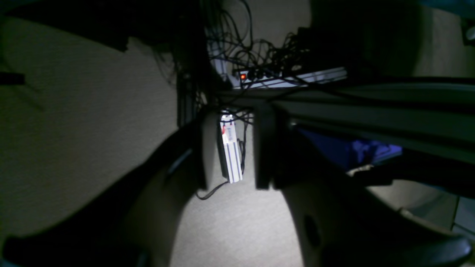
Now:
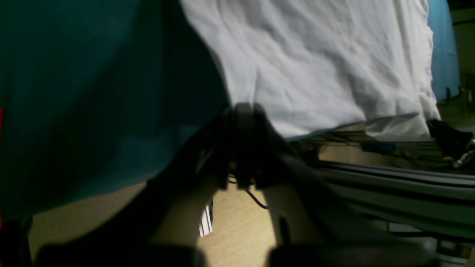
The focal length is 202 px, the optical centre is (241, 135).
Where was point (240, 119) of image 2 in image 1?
moved
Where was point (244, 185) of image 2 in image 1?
on the gripper
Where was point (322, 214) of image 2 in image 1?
on the gripper
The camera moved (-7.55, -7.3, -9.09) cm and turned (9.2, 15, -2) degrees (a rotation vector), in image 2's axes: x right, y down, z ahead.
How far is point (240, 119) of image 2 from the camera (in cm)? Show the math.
Same point in image 1: it moved, so can't triangulate
Depth by eye ~ 9.8 cm
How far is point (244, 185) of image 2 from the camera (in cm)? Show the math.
Same point in image 1: it moves with the camera, so can't triangulate
Depth by eye ~ 9.8 cm
